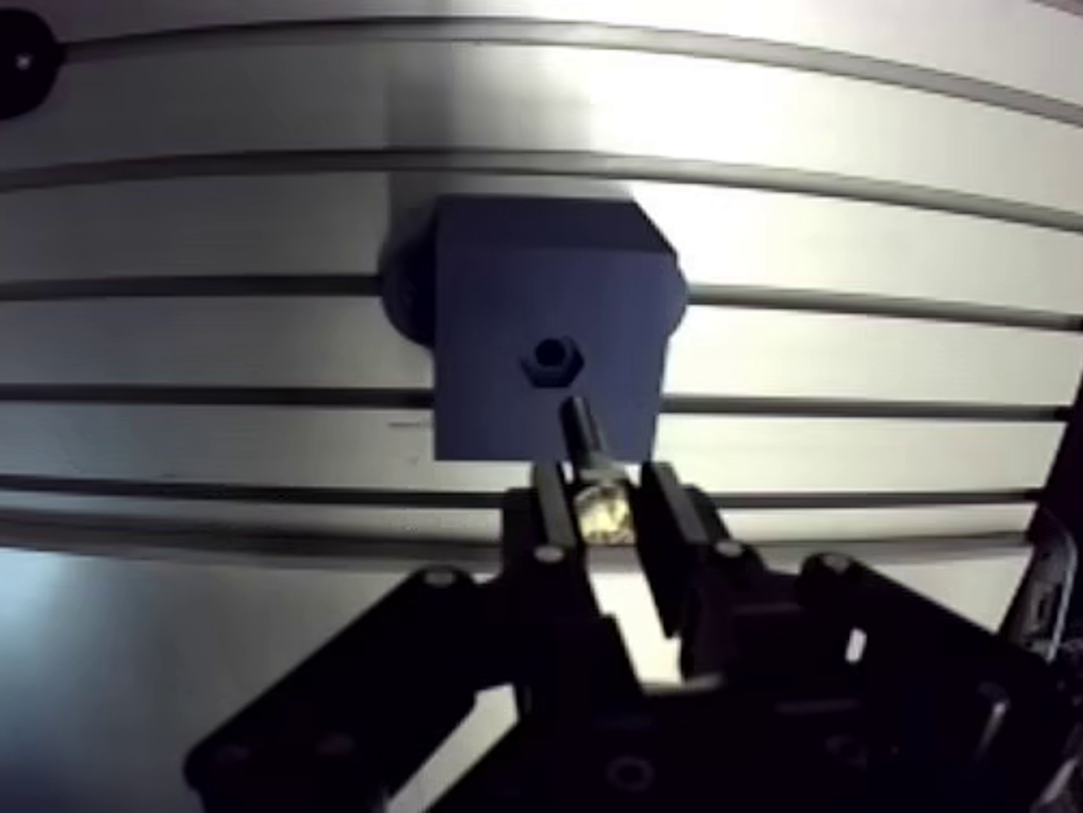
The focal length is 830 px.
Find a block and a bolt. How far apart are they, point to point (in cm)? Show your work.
Block: at (550, 325), depth: about 25.4 cm
Bolt: at (582, 440), depth: about 19.2 cm
Gap across the image: about 3.3 cm
Depth gap = 25.4 - 19.2 = 6.2 cm
Total distance = sqrt(gap across the image^2 + depth gap^2) = sqrt(3.3^2 + 6.2^2) = 7.0 cm
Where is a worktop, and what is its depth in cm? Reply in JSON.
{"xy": [87, 236], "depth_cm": 31.2}
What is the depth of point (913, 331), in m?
0.327
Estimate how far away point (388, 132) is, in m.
0.294
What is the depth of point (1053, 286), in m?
0.313
